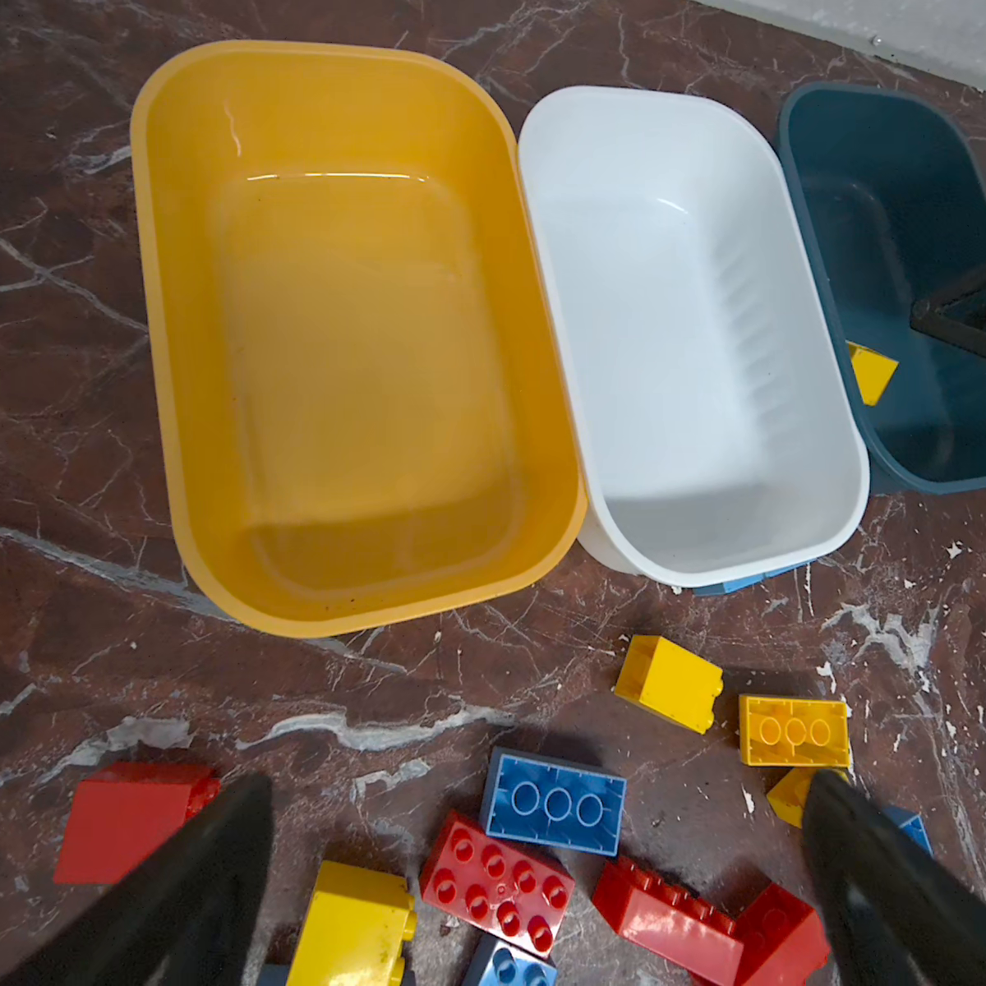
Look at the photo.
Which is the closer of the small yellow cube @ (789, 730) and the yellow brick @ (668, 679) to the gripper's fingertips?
the yellow brick
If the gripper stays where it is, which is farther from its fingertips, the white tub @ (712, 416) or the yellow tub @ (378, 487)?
the white tub
